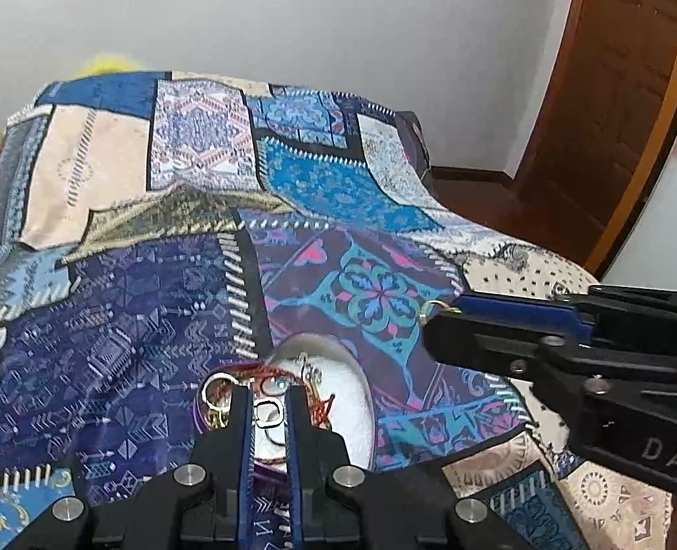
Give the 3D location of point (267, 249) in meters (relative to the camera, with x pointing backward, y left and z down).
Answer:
(-0.310, 0.055, -0.020)

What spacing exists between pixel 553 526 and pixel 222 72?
4.937ft

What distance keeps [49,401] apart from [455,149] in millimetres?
2125

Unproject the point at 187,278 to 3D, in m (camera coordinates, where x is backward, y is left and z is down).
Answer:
(-0.266, 0.106, 0.002)

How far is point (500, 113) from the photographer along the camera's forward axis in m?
1.93

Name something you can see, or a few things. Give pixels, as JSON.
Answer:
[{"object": "wooden door", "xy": [611, 64]}, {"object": "small ring", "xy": [269, 412]}, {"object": "gold ring", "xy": [432, 308]}]

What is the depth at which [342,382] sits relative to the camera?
22.1cm

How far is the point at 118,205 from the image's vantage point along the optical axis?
440 millimetres

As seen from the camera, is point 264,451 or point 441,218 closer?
point 264,451

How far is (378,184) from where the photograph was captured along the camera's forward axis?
27.81 inches

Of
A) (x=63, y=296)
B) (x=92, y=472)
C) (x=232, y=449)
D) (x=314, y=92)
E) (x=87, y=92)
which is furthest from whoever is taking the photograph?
(x=314, y=92)

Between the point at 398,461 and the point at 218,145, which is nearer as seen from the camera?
the point at 398,461

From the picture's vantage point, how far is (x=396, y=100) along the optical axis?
1656mm

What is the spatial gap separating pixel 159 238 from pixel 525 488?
0.34 m

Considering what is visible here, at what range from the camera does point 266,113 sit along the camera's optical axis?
0.68m

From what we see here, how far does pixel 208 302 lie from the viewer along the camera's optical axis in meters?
0.27

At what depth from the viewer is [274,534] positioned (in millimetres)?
165

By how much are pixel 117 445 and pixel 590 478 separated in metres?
0.34
